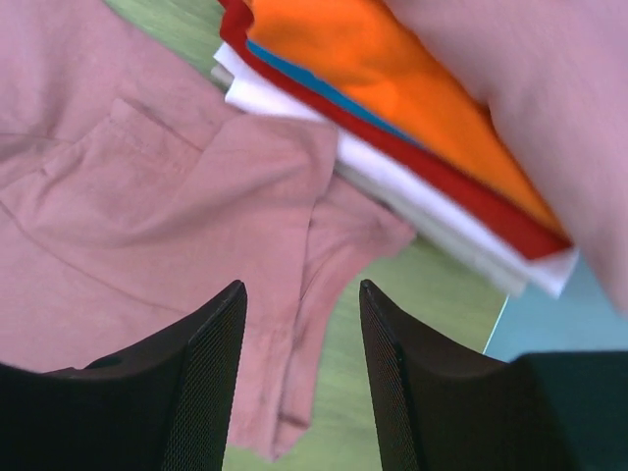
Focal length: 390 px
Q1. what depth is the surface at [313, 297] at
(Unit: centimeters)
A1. Somewhere near 29.8 centimeters.

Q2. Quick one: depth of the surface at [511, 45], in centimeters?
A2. The surface at [511, 45] sits about 12.0 centimeters away.

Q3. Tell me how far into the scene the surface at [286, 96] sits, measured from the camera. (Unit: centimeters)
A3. The camera is 21.3 centimeters from the surface at [286, 96].

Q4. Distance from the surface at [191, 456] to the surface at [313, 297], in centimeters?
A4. roughly 21.4 centimeters

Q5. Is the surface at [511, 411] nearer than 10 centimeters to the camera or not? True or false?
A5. True

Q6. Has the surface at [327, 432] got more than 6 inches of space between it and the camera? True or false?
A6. True

